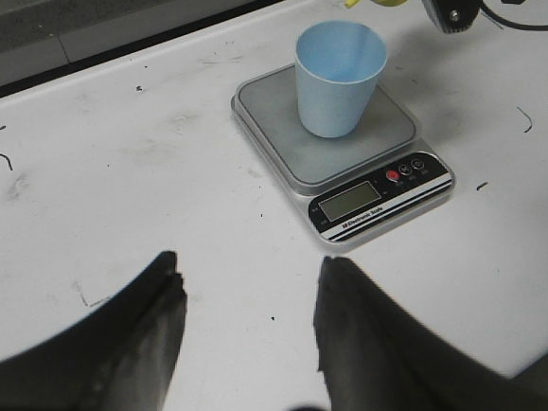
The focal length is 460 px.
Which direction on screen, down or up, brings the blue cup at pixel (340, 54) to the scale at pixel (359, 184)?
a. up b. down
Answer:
b
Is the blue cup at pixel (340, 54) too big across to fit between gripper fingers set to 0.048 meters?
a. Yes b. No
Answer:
a
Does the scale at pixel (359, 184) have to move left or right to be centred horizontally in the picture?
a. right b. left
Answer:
b
